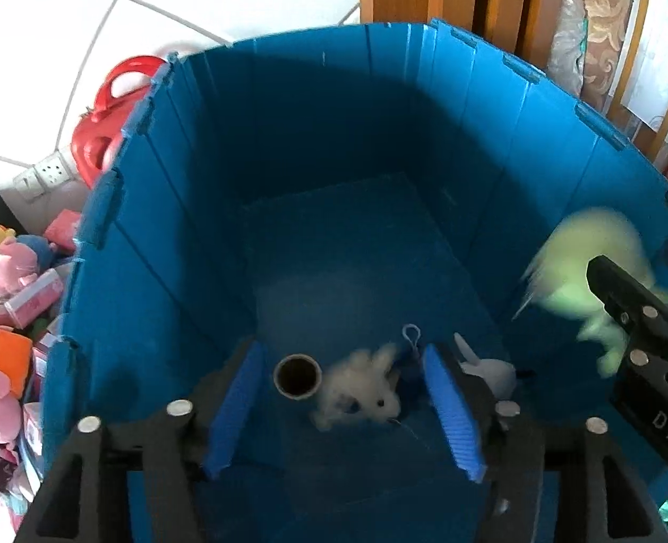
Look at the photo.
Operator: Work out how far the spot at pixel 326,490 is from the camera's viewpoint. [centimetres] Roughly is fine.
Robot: 31 cm
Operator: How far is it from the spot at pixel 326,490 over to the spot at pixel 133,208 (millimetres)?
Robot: 332 mm
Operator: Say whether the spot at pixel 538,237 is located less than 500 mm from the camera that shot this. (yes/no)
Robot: yes
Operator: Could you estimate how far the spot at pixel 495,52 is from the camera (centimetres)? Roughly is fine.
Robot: 28 cm
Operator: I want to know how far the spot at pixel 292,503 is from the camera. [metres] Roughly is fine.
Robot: 0.30 m
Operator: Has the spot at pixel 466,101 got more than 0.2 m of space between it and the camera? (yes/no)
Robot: yes
